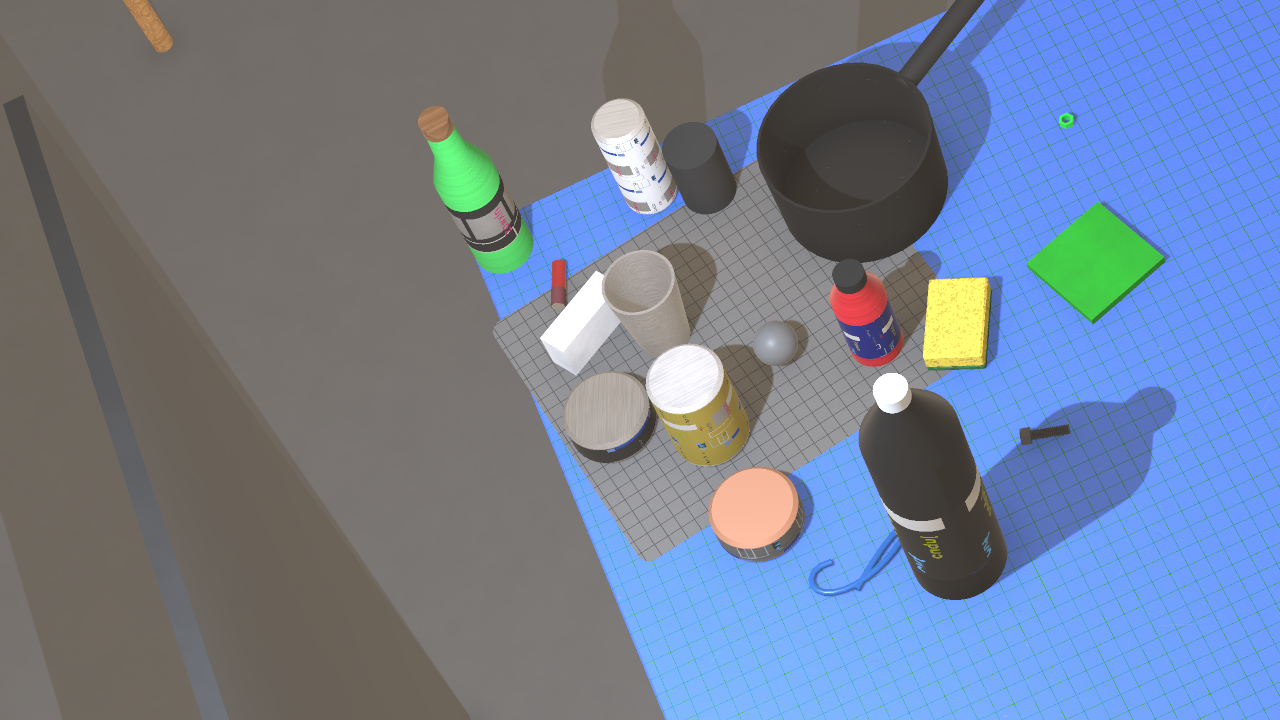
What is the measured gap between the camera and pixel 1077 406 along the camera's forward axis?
3.30 m

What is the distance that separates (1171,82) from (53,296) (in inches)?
74.59

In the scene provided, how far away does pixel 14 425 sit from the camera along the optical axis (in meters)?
4.73

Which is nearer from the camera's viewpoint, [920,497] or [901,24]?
[920,497]

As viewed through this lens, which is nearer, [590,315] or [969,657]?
[969,657]

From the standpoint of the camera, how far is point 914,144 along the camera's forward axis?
3.49m

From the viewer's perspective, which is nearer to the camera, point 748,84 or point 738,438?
point 738,438

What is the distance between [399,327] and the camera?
4.65m

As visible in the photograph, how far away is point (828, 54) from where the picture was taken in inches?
184.62

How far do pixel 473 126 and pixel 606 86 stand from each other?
7.32 inches

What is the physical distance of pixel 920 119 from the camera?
3.46 metres

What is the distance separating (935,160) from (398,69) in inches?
62.83

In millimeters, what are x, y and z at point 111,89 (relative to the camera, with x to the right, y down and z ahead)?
(-731, -374, 4980)

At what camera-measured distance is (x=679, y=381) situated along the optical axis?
3298 mm

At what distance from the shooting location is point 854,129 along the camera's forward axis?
3.52 meters

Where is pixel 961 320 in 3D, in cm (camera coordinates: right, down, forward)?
(29.9, -3.7, 335.2)

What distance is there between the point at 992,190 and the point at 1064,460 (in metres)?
0.31
